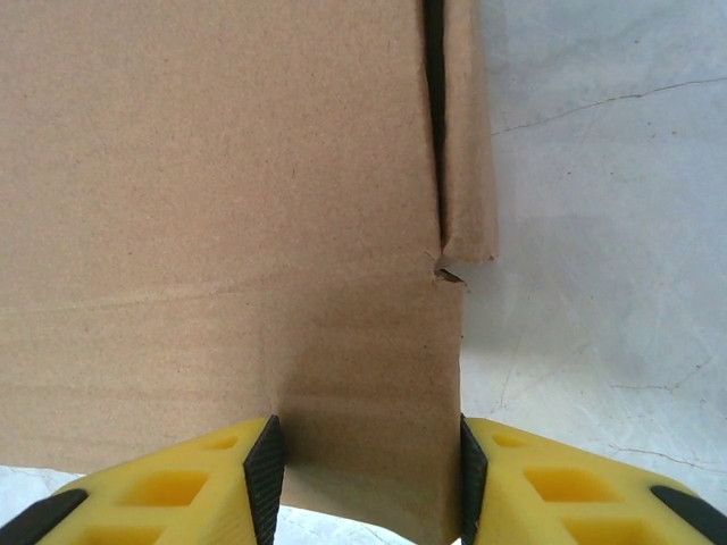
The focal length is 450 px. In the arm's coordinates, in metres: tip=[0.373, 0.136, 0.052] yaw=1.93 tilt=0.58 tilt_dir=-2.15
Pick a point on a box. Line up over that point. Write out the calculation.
Box: at (227, 170)
Where the gripper would land: (365, 442)
Gap right in the picture ≈ -0.035 m
Gap up in the picture ≈ 0.060 m
Picture right, in the arm's axes = (cos(yaw), sin(yaw)) = (cos(1.93), sin(1.93)) = (-0.352, 0.936)
Picture up, in the arm's axes = (-sin(yaw), cos(yaw)) = (-0.936, -0.352)
Move = gap right × picture right + gap up × picture up = -0.035 × (-0.352, 0.936) + 0.060 × (-0.936, -0.352) = (-0.044, -0.054) m
Target = tip + move = (0.373, 0.136) + (-0.044, -0.054) = (0.329, 0.082) m
Distance to move = √((-0.044)² + (-0.054)²) = 0.070 m
Already lined up (within 0.02 m)? 0.070 ≥ 0.02, so no
